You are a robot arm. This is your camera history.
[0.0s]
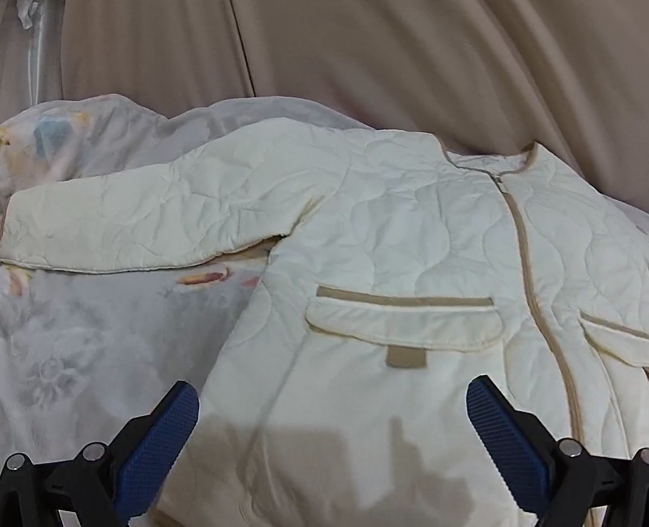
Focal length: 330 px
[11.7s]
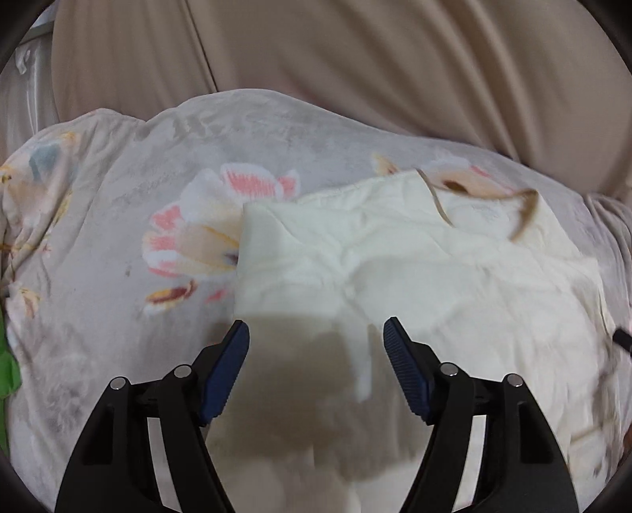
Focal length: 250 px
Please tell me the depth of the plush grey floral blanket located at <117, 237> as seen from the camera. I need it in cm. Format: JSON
{"value_cm": 22.5}
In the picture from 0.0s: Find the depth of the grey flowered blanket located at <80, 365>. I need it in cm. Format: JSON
{"value_cm": 21.3}
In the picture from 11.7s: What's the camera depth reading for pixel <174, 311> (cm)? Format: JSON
{"value_cm": 18.5}
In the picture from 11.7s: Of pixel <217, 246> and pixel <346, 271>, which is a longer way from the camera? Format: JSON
{"value": "pixel <217, 246>"}
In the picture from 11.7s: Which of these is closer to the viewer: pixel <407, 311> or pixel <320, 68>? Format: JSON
{"value": "pixel <407, 311>"}
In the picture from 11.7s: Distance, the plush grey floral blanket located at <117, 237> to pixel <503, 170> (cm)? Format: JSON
{"value_cm": 59.4}
